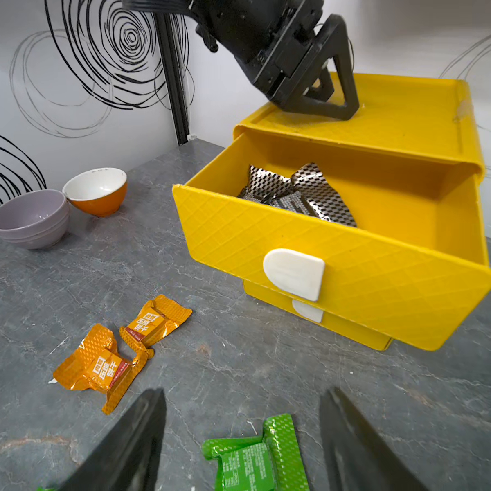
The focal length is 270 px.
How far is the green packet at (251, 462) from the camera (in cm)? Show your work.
True size ~ 7.6 cm
Edges: (217, 471), (299, 451)
Size in pixels = sqrt((299 - 217)**2 + (471 - 451)**2) = 84 px
Depth = focal length * true size / size in pixels = 270 * 7.6 / 84 = 24.4 cm
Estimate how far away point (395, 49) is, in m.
0.45
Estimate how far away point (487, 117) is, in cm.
41.6
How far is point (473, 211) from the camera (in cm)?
16.5
